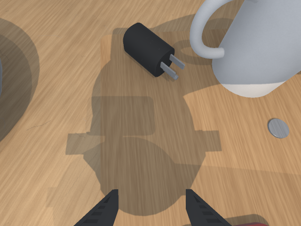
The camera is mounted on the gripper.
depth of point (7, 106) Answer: 0.156 meters
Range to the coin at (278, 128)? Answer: 0.154 meters
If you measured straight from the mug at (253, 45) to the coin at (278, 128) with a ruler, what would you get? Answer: 0.082 meters
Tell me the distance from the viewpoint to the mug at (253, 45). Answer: 0.123 meters
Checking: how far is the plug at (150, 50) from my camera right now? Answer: 0.148 meters
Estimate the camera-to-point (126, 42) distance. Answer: 0.159 meters
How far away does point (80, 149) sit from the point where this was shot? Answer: 0.144 meters
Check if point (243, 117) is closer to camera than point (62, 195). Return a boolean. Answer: false
